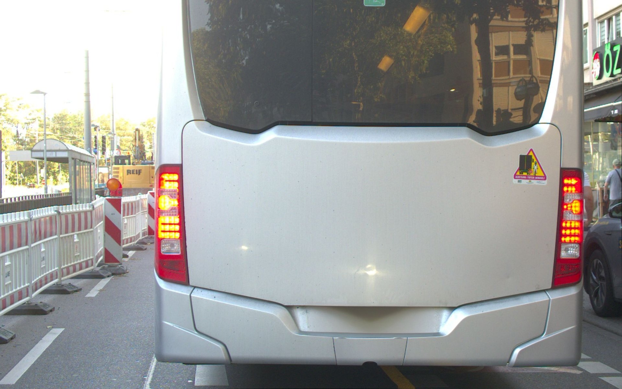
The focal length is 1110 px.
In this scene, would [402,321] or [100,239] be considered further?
[100,239]

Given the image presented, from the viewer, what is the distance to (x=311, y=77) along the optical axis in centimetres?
628

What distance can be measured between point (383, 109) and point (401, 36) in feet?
1.36

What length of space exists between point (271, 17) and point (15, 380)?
354cm

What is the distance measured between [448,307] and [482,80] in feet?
4.20

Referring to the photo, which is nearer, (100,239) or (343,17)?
(343,17)

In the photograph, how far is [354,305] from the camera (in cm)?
628

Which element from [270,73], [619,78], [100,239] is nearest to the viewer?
[270,73]

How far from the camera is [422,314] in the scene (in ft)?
20.6

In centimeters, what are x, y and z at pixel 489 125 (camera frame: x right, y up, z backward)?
(102, 36, -623)

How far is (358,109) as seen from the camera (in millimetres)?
6233

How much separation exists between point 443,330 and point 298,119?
1.45m

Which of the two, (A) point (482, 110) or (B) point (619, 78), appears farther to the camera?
(B) point (619, 78)

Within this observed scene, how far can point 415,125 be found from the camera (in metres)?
6.25

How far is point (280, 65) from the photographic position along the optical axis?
20.6ft

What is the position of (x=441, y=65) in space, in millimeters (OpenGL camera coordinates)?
(754, 704, -6296)

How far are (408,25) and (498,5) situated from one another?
0.53 meters

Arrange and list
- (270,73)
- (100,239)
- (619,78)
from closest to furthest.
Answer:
(270,73)
(100,239)
(619,78)

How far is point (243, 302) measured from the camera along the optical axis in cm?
630

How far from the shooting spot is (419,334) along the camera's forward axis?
6245 millimetres

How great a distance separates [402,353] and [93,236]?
34.4 feet

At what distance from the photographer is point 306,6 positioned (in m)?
6.25

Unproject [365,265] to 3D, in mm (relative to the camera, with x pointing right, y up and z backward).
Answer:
(320, -420, -6252)
